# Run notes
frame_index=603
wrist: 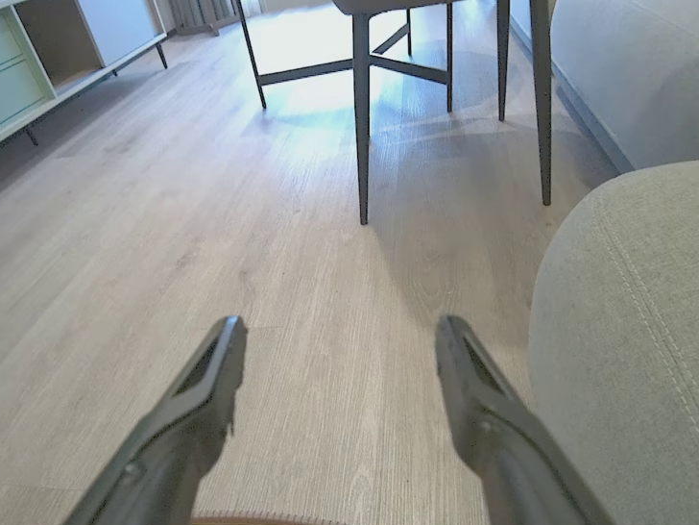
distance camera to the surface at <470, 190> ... 1077 millimetres
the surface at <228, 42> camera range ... 2768 millimetres
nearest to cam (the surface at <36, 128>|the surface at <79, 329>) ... the surface at <79, 329>
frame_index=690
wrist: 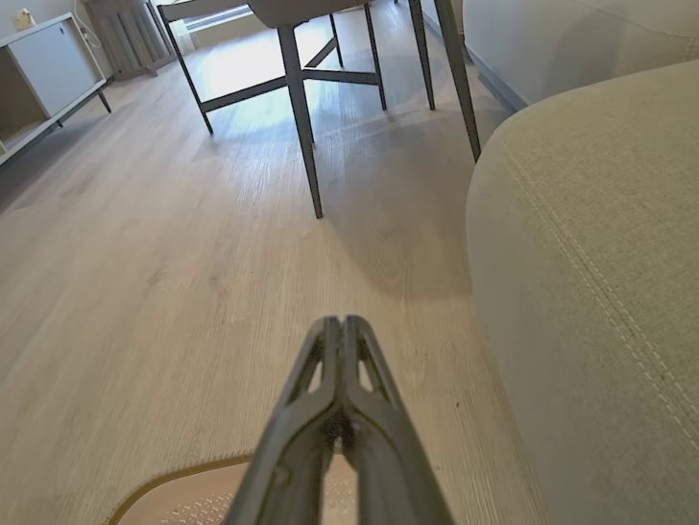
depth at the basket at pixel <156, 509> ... 470 millimetres
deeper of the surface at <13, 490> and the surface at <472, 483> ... the surface at <13, 490>
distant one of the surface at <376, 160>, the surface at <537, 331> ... the surface at <376, 160>
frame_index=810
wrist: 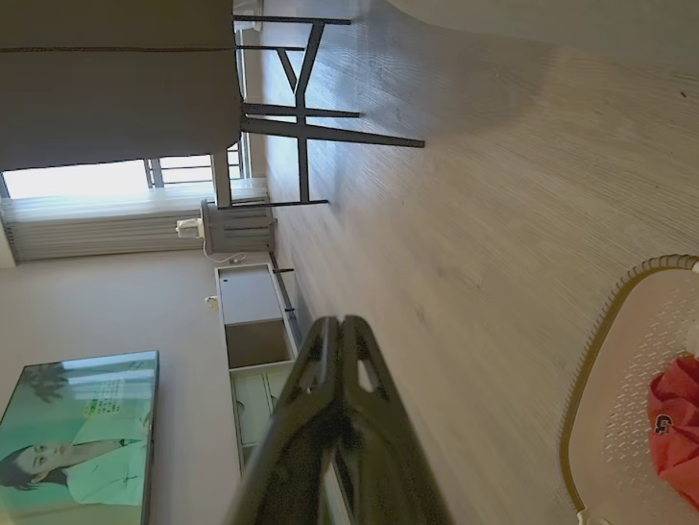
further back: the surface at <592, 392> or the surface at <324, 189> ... the surface at <324, 189>
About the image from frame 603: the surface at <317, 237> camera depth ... 1034 millimetres
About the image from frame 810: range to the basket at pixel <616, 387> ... 453 millimetres
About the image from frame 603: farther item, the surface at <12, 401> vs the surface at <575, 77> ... the surface at <575, 77>
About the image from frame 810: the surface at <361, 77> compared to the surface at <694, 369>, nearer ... the surface at <694, 369>
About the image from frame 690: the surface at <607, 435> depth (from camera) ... 284 millimetres
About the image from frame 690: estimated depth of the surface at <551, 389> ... 354 millimetres
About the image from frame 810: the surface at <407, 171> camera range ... 1200 millimetres
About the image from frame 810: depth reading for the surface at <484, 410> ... 963 millimetres
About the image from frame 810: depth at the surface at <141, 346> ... 2856 millimetres
